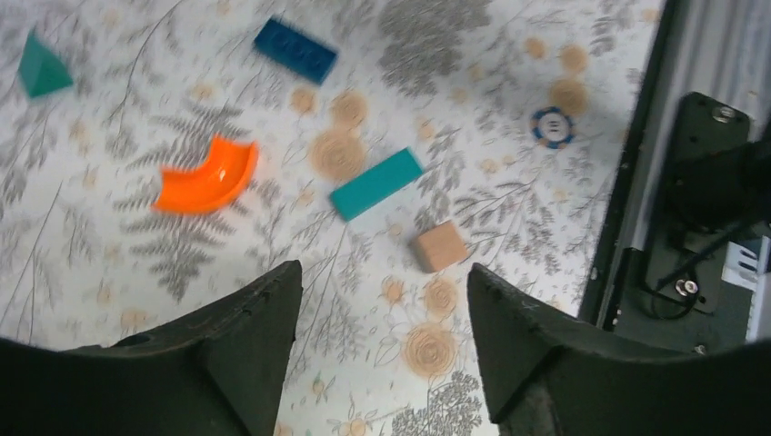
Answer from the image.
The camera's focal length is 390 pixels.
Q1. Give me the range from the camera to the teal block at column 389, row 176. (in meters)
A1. approximately 0.312 m

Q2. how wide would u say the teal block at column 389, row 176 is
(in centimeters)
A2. approximately 2.6 cm

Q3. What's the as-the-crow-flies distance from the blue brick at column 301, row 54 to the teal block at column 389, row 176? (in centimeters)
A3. approximately 12.6 cm

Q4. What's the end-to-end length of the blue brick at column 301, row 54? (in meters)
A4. approximately 0.067 m

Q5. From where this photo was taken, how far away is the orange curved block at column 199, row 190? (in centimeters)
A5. approximately 28.9 cm

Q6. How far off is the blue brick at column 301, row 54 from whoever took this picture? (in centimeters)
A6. approximately 32.1 cm

